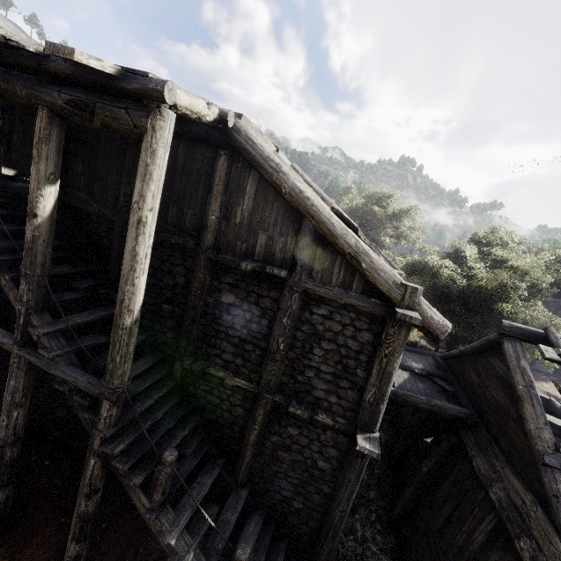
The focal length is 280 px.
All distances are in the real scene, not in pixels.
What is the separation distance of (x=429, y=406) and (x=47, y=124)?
11.4 meters

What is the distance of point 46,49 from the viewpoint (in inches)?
145

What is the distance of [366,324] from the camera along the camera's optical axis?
625 centimetres

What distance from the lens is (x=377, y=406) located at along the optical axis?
242 inches

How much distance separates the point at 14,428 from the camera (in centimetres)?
628

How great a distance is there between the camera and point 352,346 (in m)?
6.36

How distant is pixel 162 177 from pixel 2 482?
26.2 feet

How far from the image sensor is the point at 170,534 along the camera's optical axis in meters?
5.45

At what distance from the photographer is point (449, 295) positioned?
14.1 metres

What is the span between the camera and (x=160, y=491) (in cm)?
542

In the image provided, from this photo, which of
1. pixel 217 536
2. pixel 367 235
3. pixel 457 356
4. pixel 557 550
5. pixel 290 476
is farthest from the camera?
pixel 367 235

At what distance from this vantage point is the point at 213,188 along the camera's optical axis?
6636 millimetres

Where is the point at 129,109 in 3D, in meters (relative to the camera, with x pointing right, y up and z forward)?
(-2.43, 2.77, 4.55)

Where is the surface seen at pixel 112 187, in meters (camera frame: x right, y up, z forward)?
(-4.44, 2.47, 7.45)

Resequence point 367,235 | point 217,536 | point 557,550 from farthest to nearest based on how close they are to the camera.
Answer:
point 367,235, point 217,536, point 557,550

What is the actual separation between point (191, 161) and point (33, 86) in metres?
2.91

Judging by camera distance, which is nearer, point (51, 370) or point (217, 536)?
point (51, 370)

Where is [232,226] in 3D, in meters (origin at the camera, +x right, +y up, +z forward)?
(-1.16, 1.30, 6.78)

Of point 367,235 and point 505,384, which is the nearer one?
point 505,384

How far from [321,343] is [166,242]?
4.65m

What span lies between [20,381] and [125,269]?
3816mm

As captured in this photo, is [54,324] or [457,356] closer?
[54,324]

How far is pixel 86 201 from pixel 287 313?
629 centimetres
